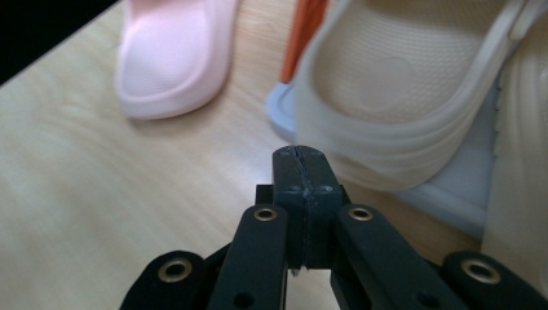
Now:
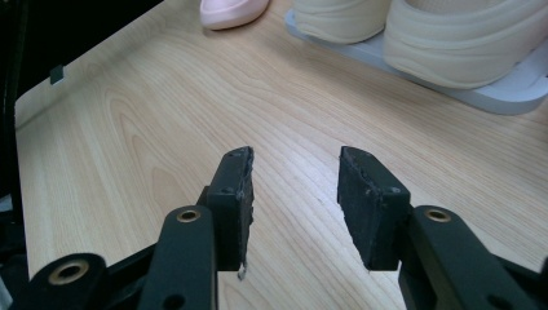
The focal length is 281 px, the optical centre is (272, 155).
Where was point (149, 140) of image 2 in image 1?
out of view
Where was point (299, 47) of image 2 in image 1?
hidden
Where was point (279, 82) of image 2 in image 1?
hidden
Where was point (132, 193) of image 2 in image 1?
out of view
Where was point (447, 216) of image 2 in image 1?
on the gripper
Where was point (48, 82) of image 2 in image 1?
out of view
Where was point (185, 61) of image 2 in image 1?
[100, 181]
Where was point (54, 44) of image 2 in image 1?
out of view
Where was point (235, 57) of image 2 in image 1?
[190, 180]
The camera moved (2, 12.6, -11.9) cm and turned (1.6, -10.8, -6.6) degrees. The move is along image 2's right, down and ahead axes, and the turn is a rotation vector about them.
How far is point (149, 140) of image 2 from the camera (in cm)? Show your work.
Same point in image 1: out of view, so can't triangulate
Estimated depth ≈ 27.4 cm
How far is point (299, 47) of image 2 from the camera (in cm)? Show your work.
Same point in image 1: hidden, so can't triangulate
Estimated depth ≈ 28.9 cm
